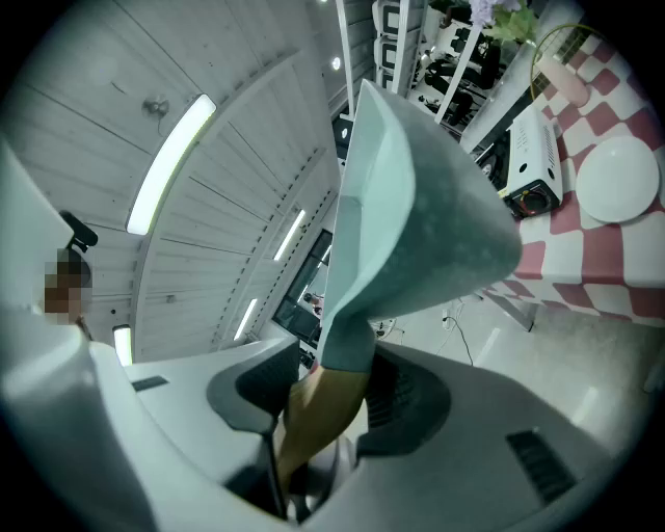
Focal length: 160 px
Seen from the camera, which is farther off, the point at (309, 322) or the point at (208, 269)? point at (309, 322)
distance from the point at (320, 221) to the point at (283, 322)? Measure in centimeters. 357
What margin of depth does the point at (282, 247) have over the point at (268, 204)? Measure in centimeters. 81
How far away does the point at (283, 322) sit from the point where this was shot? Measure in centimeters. 486
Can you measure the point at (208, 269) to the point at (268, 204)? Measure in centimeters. 147
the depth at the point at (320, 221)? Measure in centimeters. 520
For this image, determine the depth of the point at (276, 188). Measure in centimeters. 253
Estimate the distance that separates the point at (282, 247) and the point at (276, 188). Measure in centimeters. 129
